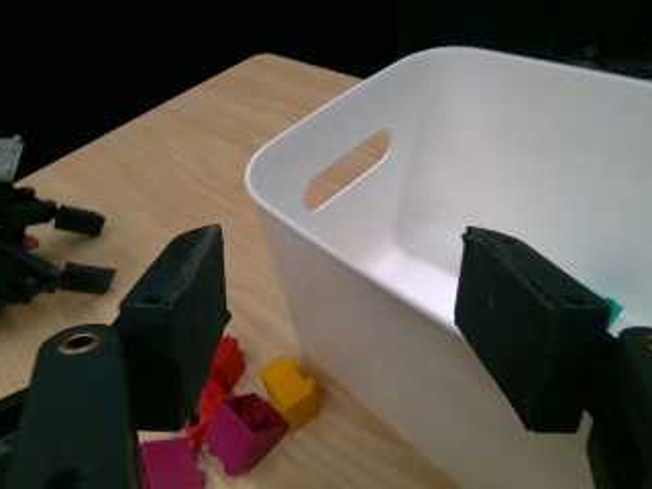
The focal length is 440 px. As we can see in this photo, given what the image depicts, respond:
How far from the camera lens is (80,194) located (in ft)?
1.545

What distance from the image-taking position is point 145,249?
398 millimetres

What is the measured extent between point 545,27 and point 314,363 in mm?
2041

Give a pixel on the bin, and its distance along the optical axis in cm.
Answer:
[526,131], 27.9 cm

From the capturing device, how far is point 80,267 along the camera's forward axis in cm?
33.9

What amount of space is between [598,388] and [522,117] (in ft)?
0.789

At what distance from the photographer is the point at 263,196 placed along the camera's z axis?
0.728ft

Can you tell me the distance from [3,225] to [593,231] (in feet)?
1.390

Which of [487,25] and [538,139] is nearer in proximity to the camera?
[538,139]

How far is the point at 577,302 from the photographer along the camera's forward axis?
0.239 ft

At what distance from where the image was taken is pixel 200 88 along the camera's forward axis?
0.618 meters

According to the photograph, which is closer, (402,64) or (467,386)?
(467,386)

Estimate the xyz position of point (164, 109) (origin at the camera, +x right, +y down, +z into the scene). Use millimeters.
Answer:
(-219, -183, 588)

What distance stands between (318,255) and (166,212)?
0.301 metres

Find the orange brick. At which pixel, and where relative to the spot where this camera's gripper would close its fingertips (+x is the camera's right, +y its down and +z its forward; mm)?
(290, 390), offset (-25, 78, 142)

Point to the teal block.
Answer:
(612, 304)

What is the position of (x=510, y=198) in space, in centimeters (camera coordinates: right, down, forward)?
(12.8, -3.2, 31.5)

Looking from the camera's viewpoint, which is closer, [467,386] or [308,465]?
[467,386]

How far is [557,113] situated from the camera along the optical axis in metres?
0.261

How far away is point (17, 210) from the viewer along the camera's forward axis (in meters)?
0.353

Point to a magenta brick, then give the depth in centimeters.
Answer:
(245,430), 24.1 centimeters
